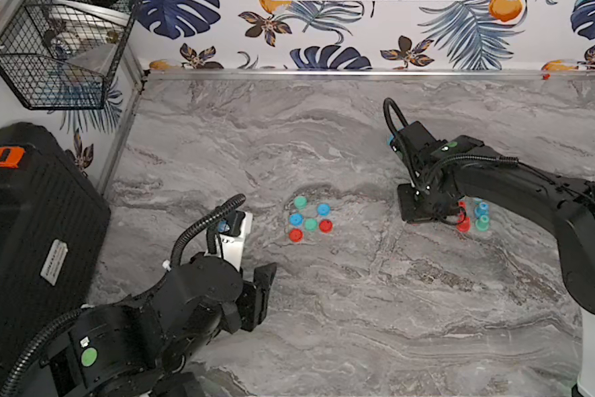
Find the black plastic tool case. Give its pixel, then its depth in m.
(25, 255), 0.729 m
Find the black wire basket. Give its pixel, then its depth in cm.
(59, 38), 84.5 cm
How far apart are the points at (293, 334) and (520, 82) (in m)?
0.79
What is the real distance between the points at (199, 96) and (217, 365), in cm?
61.5
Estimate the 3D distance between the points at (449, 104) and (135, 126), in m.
0.73
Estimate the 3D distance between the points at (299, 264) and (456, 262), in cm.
29.4
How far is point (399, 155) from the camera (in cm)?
80.2
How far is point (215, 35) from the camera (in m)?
1.20
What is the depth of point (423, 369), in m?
0.82
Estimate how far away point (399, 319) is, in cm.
87.3
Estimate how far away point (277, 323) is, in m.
0.87
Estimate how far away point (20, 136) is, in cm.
77.6
